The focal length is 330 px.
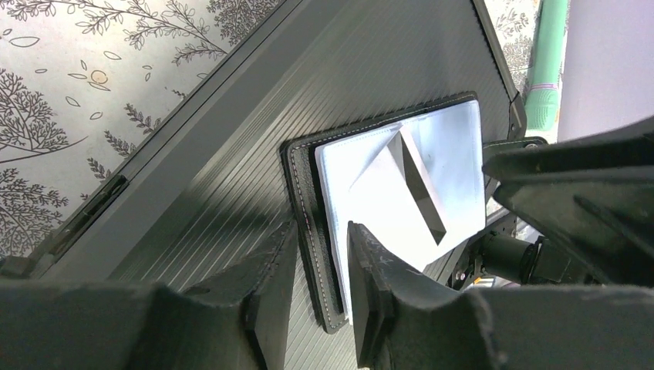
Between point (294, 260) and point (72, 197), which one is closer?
point (294, 260)

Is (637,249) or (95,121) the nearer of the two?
(637,249)

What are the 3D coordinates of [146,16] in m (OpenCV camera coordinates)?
(-0.107, -0.101, 0.192)

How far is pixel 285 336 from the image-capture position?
114mm

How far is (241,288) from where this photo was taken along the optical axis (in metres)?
0.07

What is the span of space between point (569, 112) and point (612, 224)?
61.9 cm

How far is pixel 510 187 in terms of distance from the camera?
0.535 ft

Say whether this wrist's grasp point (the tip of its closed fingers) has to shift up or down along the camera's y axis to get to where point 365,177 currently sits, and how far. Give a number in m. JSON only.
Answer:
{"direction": "up", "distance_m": 0.024}

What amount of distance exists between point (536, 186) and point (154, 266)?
17.2 centimetres

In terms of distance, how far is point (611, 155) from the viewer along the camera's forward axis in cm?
17.3

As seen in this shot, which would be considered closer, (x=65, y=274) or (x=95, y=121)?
(x=65, y=274)

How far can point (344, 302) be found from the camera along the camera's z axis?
0.17 m

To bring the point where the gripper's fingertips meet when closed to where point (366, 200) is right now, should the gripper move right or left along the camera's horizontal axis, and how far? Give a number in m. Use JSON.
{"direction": "right", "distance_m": 0.022}

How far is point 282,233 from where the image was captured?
0.12 m

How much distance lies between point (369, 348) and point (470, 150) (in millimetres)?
179

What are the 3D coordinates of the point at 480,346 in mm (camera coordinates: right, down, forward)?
(15, 15, 32)

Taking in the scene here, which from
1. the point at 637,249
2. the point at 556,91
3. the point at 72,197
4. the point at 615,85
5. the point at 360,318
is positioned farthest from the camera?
the point at 615,85

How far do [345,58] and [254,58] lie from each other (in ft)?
0.15

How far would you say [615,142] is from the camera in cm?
17.1

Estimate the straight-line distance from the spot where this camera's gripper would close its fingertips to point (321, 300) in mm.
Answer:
43

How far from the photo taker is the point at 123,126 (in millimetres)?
193

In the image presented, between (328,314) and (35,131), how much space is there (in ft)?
0.59

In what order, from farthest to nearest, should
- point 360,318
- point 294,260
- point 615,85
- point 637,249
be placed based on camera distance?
point 615,85 > point 637,249 > point 294,260 > point 360,318

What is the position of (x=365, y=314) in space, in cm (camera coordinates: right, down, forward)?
(1.0, 3.3, 8.7)

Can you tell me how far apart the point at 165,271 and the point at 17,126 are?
0.12m

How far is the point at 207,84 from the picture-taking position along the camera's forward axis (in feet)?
0.68

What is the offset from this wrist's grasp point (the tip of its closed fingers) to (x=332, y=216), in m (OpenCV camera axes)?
(0.004, -0.005, 0.010)
